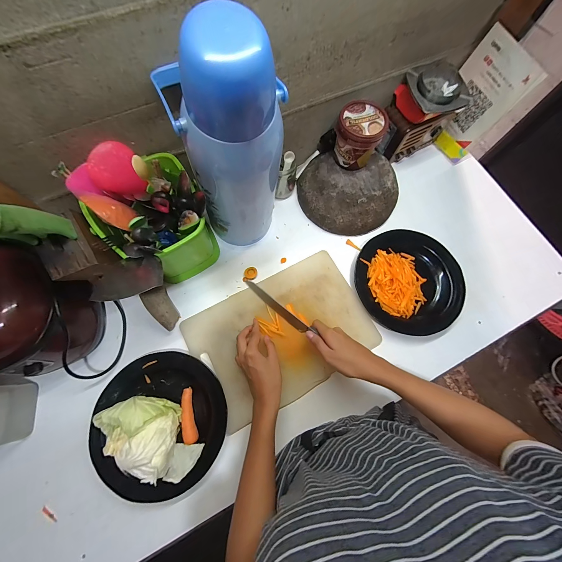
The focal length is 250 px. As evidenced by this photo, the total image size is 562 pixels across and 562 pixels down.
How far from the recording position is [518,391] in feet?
4.380

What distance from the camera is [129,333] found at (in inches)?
20.02

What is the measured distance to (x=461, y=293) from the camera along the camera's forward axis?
0.523 m

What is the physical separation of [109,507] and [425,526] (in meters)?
0.511

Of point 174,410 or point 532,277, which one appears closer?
point 174,410

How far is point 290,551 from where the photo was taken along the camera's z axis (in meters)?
0.193

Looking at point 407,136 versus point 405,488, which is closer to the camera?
point 405,488

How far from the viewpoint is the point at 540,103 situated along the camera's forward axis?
3.884 ft

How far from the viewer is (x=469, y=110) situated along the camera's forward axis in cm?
60.7

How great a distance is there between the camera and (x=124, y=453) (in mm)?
385

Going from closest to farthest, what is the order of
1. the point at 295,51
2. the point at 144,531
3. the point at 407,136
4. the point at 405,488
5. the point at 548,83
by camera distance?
1. the point at 405,488
2. the point at 295,51
3. the point at 144,531
4. the point at 407,136
5. the point at 548,83

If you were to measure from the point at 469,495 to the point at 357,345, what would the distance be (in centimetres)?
23.1

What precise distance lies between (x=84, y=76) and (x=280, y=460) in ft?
1.943

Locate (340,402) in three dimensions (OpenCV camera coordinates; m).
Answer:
(0.117, 0.238, 0.489)

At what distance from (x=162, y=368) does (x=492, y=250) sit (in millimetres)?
776

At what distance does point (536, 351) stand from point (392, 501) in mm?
1759

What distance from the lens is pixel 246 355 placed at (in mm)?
423

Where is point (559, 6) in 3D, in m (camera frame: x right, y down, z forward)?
(1.241, -1.222, 1.112)

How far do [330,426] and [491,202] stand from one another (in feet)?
2.222

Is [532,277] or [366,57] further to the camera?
[532,277]

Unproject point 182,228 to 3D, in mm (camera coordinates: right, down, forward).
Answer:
(-157, -83, 399)

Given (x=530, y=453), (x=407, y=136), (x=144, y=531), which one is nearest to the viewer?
(x=530, y=453)

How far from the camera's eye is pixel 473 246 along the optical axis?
57.9 cm
